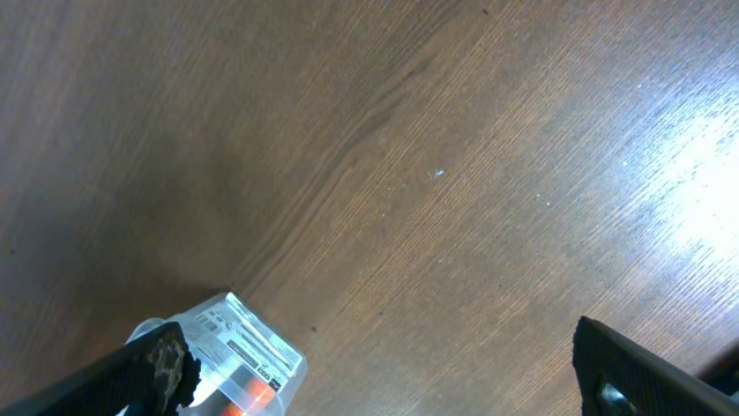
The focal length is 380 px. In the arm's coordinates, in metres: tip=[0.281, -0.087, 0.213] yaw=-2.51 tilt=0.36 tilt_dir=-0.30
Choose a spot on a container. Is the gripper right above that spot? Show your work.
Container: pixel (255, 365)
Spot straight below the gripper: (426, 211)
Gap right in the picture: about -0.126 m
Gap up in the picture: about -0.120 m
Picture right, in the arm's axes = (cos(yaw), sin(yaw)) = (cos(-2.51), sin(-2.51)) = (-0.807, -0.590)
Picture up, in the arm's axes = (-sin(yaw), cos(yaw)) = (0.590, -0.807)
Move = gap right * picture right + gap up * picture up = -0.126 * (-0.807, -0.590) + (-0.120) * (0.590, -0.807) = (0.031, 0.171) m
New position = tip + move = (0.281, -0.087) + (0.031, 0.171) = (0.312, 0.084) m
Distance to move = sqrt(0.031^2 + 0.171^2) = 0.174 m
Lined up (within 0.02 m)? 0.174 >= 0.02, so no
